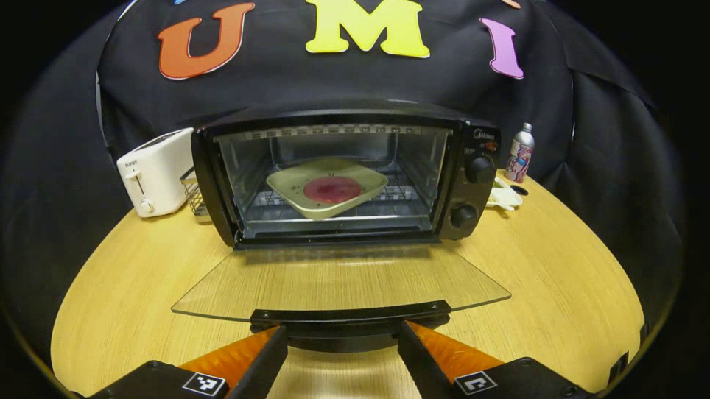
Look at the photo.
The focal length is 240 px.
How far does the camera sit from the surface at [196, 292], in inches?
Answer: approximately 9 in
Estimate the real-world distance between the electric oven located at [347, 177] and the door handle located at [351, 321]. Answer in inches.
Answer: approximately 10 in
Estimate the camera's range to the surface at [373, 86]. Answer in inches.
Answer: approximately 23 in
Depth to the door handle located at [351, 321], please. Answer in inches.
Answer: approximately 6 in
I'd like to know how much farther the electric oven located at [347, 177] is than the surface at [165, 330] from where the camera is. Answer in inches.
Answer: approximately 7 in
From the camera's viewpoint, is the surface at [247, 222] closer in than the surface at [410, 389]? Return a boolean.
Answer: false
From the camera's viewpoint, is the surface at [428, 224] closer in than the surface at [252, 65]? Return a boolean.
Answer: true
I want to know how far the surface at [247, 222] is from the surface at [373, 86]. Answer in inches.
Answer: approximately 21 in
